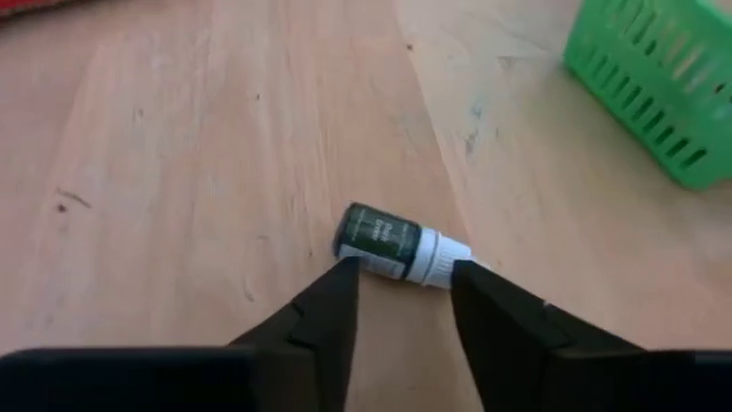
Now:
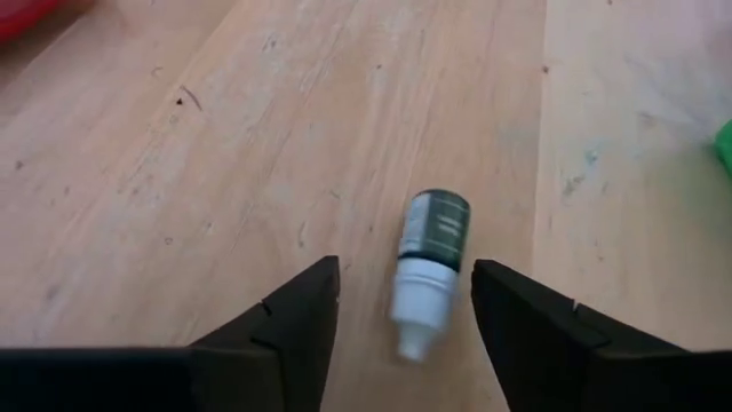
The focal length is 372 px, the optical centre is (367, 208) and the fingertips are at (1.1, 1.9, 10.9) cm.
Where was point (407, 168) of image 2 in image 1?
[323, 184]
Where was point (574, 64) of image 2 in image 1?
[431, 34]
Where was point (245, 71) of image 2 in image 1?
[122, 149]
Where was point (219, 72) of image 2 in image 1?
[93, 161]
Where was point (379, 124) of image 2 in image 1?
[279, 152]
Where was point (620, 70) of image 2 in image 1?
[470, 26]
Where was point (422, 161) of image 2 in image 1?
[334, 172]
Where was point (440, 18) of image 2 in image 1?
[298, 28]
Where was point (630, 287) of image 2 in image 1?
[550, 214]
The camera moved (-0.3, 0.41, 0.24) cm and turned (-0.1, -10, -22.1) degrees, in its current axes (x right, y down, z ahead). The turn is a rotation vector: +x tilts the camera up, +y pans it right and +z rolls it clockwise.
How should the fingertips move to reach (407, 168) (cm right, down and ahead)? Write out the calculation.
In image 1: (323, 184)
Lens distortion: small, but there's too little parallax to triangulate reliably
Estimated depth: about 13.4 cm
Right of the camera = (x - centre x) * depth / focal length = (407 - 367) * 13.4 / 372 = 1.4 cm
Down from the camera = (y - centre y) * depth / focal length = (168 - 208) * 13.4 / 372 = -1.4 cm
From the fingertips = (right, down, depth) - fingertips = (1.4, -1.4, 13.4) - (1.1, 1.9, 10.9) = (0.3, -3.3, 2.5) cm
Is that point where the fingertips would close? no
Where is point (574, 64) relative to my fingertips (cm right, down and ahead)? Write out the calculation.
In image 1: (431, 34)
Lens distortion: small
Without the rotation = (431, 34) rotated by (0.1, 10, 22.1) degrees = (566, 74)
Disparity in y = 74 - 64 = 10 px
Pixels from centre = 74 - 208 = -134 px
Depth = (focal length * move down - pixels from centre * move ahead) / disparity = (372 * 0.41 - (-134) * 0.24) / 10 = (152.52 - (-32.16)) / 10 = 184.68 / 10 = 18.5 cm
Right of the camera = (x - centre x) * depth / focal length = (574 - 367) * 18.5 / 372 = 10.3 cm
Down from the camera = (y - centre y) * depth / focal length = (64 - 208) * 18.5 / 372 = -7.2 cm
From the fingertips = (right, down, depth) - fingertips = (10.3, -7.2, 18.5) - (1.1, 1.9, 10.9) = (9.2, -9.1, 7.6) cm
Is that point where the fingertips would close? no
